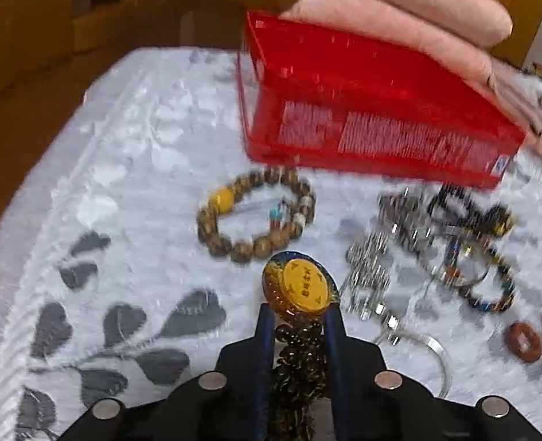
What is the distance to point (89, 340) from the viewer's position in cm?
12.8

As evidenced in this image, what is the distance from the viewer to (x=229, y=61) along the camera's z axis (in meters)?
0.400

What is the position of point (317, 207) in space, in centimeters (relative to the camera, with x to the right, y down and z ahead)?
(3.0, -0.8, 22.4)

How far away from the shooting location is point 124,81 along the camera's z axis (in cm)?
31.2

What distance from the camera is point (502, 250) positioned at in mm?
229

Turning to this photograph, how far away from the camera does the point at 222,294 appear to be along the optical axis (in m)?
0.161

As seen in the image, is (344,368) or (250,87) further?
(250,87)

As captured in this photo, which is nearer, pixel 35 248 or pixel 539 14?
pixel 35 248

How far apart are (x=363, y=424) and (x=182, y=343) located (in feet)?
0.306

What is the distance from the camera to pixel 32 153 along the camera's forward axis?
96.3cm

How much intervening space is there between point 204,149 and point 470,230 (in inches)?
8.06

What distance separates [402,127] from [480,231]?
0.100 meters

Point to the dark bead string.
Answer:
[293,383]

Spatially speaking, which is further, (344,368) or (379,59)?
(379,59)

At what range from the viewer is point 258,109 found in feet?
0.738

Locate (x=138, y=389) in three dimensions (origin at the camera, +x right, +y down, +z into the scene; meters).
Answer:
(-0.053, 0.065, 0.119)

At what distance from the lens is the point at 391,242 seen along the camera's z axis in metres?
0.211

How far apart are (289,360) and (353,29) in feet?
3.268
